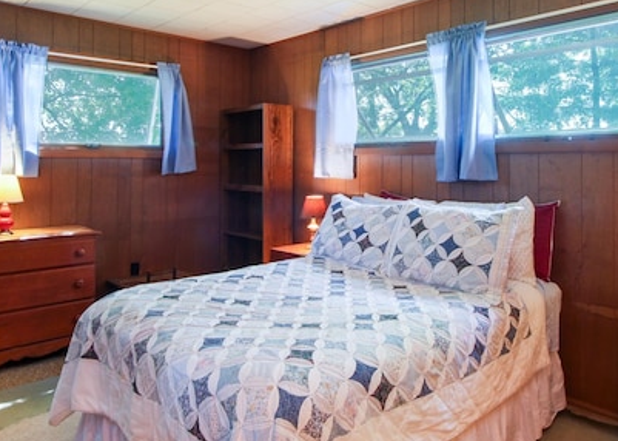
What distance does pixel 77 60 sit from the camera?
12.5ft

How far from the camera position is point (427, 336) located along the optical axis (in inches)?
71.6

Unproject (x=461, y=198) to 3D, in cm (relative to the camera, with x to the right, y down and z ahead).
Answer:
(93, -14, 307)

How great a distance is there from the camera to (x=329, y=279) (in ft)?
8.49

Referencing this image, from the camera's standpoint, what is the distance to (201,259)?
15.0 ft

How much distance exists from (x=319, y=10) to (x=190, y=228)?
2131 mm

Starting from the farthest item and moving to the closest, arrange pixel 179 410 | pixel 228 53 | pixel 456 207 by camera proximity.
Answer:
pixel 228 53
pixel 456 207
pixel 179 410

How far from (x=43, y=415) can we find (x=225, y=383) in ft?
5.85

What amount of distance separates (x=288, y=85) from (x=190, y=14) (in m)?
1.03

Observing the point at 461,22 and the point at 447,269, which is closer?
the point at 447,269

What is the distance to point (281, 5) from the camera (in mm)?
3430

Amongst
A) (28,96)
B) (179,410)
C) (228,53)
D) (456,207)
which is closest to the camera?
(179,410)

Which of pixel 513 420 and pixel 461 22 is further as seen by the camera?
pixel 461 22

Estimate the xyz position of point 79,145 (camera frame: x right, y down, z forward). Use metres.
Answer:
(-1.71, -0.57, 3.88)

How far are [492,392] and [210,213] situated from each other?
3.14m

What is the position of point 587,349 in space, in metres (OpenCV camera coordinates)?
(1.43, 0.65, 2.62)

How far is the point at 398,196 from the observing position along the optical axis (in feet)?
11.1

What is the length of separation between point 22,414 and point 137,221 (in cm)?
173

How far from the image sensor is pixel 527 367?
2239mm

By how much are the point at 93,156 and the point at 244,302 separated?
2.37m

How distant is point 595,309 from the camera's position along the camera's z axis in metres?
2.58

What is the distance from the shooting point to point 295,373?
1.48 meters
